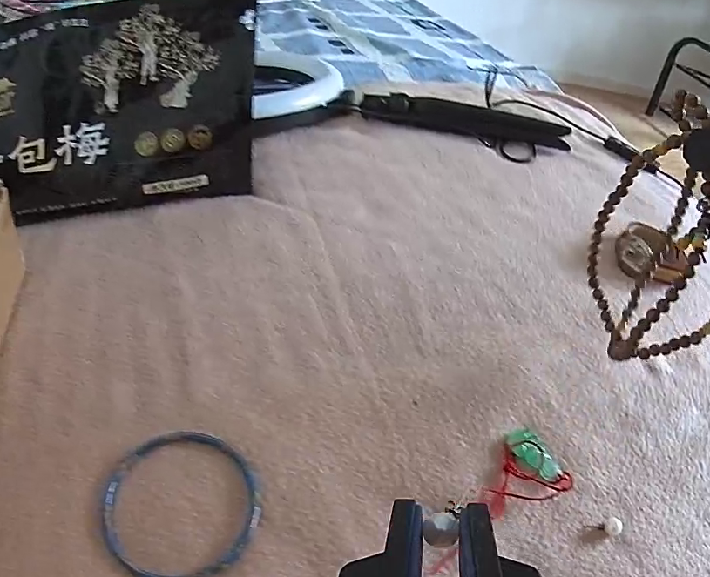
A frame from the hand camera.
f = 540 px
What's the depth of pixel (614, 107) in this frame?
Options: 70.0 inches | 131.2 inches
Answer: 70.0 inches
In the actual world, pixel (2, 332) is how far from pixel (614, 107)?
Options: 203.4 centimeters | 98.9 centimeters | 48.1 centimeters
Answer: 203.4 centimeters
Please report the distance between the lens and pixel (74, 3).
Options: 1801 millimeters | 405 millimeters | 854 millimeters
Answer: 854 millimeters
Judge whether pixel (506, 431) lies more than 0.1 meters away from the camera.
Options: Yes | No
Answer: Yes
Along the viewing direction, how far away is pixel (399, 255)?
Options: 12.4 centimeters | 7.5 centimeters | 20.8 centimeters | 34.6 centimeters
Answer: 34.6 centimeters
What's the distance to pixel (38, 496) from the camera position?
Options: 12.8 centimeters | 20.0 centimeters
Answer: 20.0 centimeters
